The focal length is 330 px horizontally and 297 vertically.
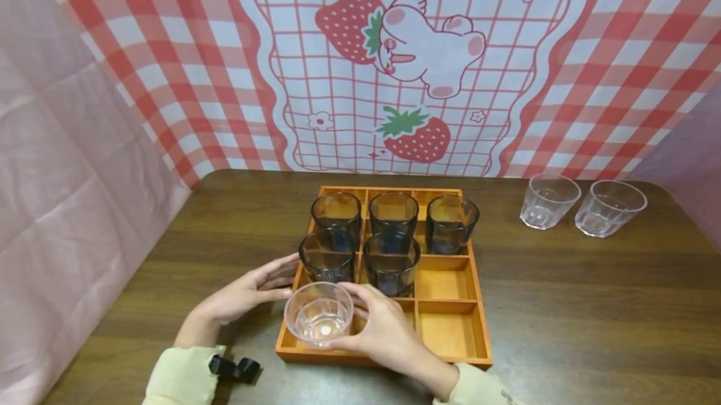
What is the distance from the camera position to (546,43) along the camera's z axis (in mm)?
469

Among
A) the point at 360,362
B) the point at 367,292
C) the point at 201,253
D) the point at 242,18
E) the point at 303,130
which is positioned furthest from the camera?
the point at 303,130

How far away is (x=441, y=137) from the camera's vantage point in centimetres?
62.6

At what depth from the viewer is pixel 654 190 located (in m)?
0.655

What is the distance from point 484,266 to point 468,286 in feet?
0.194

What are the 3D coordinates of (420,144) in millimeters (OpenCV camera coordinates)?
(121, -128, 648)

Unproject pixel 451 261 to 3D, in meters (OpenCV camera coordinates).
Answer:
(0.146, 0.105, 0.515)

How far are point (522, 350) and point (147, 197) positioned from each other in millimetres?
654

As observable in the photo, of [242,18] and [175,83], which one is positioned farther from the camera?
[175,83]

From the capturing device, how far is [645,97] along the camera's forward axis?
1.744 feet

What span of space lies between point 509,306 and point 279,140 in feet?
1.788

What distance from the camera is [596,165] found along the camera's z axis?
64.9 cm

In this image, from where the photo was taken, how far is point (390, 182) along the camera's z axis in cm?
74.3

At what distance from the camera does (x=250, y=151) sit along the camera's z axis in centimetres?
71.7

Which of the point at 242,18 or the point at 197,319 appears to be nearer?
the point at 197,319

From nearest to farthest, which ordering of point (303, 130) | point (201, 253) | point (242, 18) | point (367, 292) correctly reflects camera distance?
point (367, 292), point (242, 18), point (201, 253), point (303, 130)

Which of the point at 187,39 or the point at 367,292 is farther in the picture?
the point at 187,39

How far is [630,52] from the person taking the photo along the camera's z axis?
18.78 inches

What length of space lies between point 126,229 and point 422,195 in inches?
19.80

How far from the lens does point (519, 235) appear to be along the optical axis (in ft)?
1.934

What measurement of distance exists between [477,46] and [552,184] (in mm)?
318

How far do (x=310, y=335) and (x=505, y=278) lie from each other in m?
0.322

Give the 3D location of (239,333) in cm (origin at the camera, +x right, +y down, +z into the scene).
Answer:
(-17.4, 20.9, 47.3)
